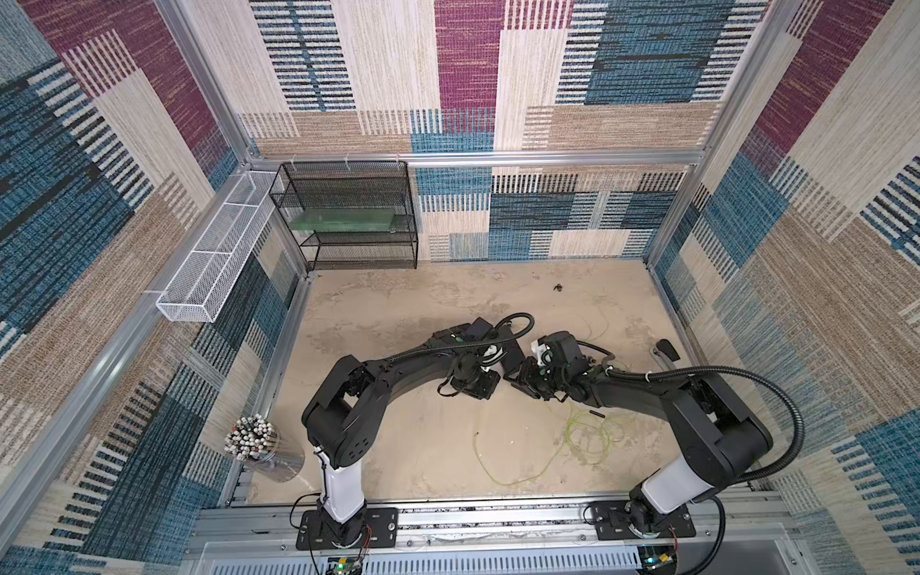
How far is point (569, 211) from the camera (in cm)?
113.1
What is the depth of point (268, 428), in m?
0.702
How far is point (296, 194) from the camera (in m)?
1.009
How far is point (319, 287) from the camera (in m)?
1.206
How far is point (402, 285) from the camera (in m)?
1.180
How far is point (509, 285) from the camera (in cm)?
117.7
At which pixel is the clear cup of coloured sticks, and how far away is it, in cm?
(253, 440), 68.3 cm
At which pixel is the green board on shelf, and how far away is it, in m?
(301, 219), 1.031 m
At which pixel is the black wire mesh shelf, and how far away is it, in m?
(350, 215), 1.083 m
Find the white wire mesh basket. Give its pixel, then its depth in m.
(228, 253), 0.727 m
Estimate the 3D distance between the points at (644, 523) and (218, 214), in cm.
106.2
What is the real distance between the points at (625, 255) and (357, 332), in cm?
92.8
